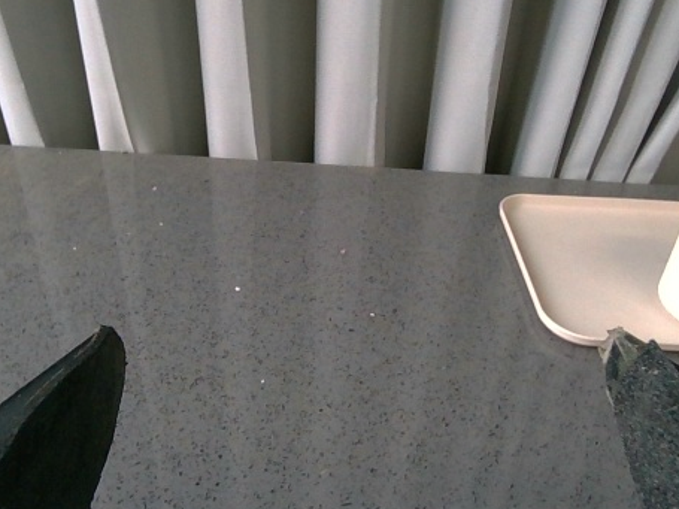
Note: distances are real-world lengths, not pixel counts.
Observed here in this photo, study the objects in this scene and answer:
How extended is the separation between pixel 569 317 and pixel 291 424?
24.5 centimetres

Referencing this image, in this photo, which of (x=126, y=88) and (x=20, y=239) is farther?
(x=126, y=88)

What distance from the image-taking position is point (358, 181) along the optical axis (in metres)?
0.673

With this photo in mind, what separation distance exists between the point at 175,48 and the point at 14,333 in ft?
1.228

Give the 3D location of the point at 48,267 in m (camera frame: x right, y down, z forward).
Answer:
(-0.257, 0.012, 0.512)

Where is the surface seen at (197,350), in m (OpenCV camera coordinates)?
(-0.104, 0.070, 0.435)

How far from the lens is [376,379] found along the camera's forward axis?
420mm

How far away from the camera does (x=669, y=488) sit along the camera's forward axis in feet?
0.289

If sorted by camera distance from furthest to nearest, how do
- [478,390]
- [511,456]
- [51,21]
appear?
[51,21] > [478,390] > [511,456]

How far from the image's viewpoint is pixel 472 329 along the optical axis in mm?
469

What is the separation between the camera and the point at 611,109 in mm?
642

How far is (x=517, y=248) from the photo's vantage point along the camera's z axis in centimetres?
55.5

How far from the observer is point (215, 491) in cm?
34.2

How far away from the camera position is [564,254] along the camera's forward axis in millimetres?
563

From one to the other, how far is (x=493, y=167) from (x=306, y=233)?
11.18 inches

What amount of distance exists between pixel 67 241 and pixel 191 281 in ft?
0.465

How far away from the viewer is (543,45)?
63.1 centimetres

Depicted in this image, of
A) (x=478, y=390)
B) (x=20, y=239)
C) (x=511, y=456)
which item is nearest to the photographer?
(x=511, y=456)

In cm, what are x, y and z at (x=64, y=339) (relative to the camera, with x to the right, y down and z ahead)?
(-20.6, 6.4, 43.8)

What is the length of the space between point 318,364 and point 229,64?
35.9 centimetres

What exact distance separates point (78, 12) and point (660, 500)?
0.655 m

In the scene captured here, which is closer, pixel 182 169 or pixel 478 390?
pixel 478 390

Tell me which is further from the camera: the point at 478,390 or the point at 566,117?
the point at 566,117
